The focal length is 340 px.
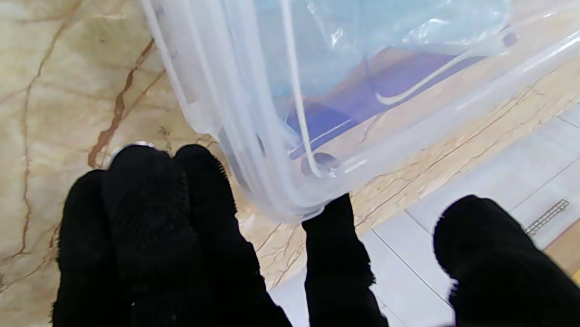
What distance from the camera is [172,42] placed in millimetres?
134

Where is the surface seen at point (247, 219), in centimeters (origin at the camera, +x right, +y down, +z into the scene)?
(-3.1, 4.1, 24.0)

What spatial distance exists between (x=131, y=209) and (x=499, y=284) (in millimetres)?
90

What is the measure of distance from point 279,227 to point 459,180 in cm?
26.7

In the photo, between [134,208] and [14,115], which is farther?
[14,115]

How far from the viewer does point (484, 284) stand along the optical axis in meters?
0.08

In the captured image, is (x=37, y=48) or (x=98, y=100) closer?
(x=37, y=48)

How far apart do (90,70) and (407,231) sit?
371mm

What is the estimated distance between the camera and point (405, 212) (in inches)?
16.53

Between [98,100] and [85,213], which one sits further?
[98,100]

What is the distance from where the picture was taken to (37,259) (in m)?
0.16

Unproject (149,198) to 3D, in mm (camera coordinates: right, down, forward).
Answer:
(-36, 9, 83)

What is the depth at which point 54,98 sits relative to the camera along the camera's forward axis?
0.408ft

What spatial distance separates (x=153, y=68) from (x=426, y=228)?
0.37 metres

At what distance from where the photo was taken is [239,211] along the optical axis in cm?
23.0

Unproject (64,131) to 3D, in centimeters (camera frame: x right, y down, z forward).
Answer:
(-9.6, -1.4, 13.3)

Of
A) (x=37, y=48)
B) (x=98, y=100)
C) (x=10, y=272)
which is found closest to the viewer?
(x=37, y=48)

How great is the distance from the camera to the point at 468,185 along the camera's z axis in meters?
0.45

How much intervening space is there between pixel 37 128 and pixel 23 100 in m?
0.01

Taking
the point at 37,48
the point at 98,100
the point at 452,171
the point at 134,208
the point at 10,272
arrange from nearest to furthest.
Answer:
the point at 134,208
the point at 37,48
the point at 98,100
the point at 10,272
the point at 452,171

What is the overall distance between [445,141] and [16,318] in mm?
365

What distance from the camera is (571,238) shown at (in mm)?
393

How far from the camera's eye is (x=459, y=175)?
41.7 centimetres
